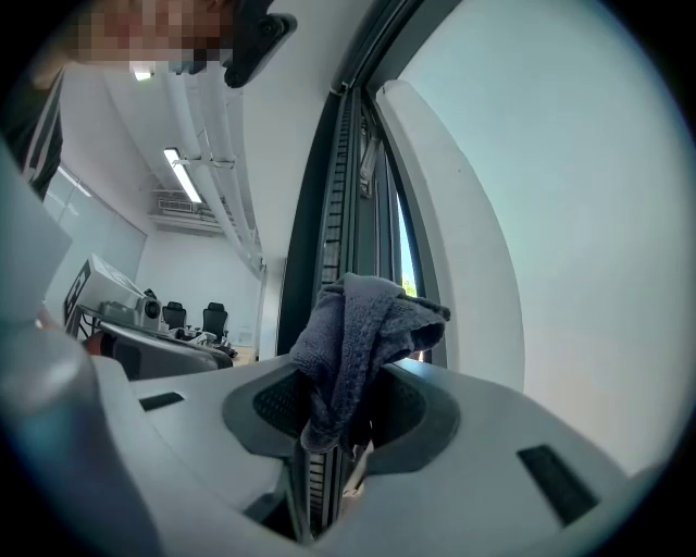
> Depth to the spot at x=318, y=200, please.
about 18.1cm
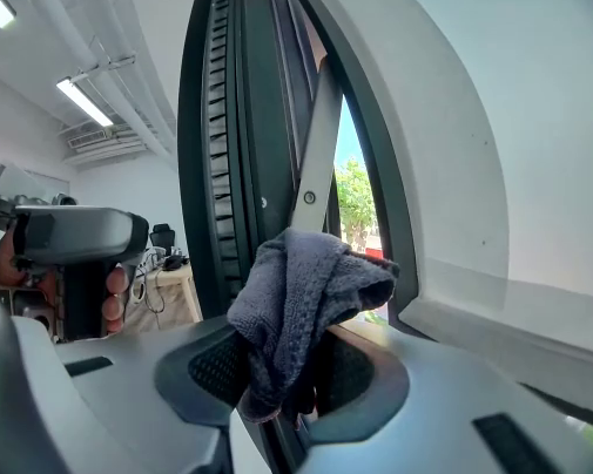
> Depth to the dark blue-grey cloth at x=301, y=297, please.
about 7.4cm
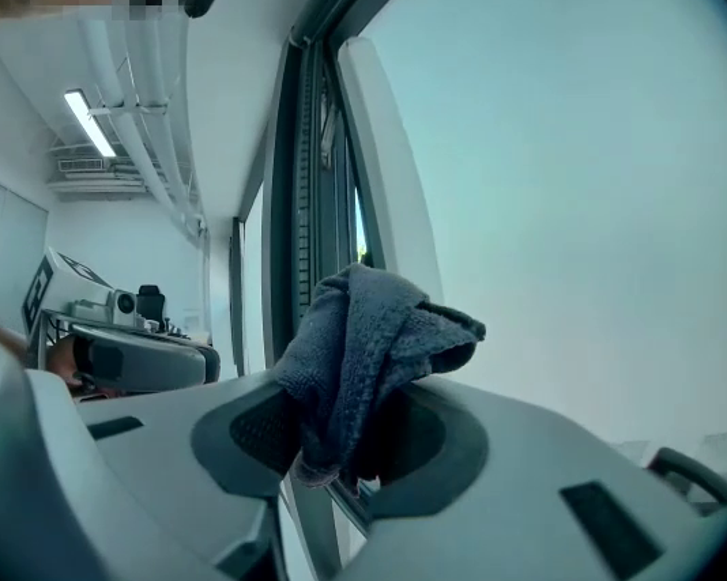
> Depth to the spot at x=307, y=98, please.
about 24.3cm
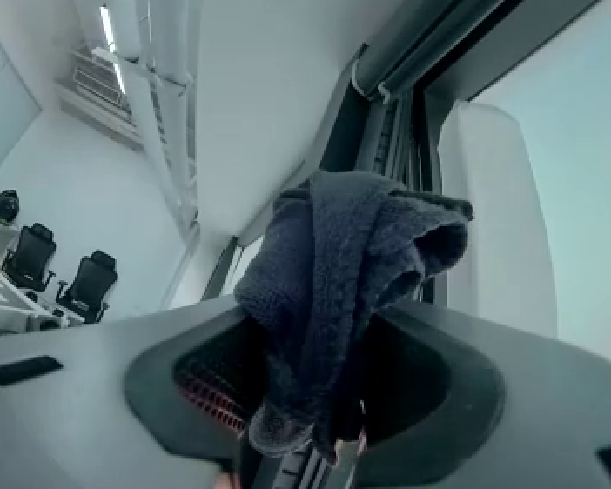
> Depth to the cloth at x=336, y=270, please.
about 8.7cm
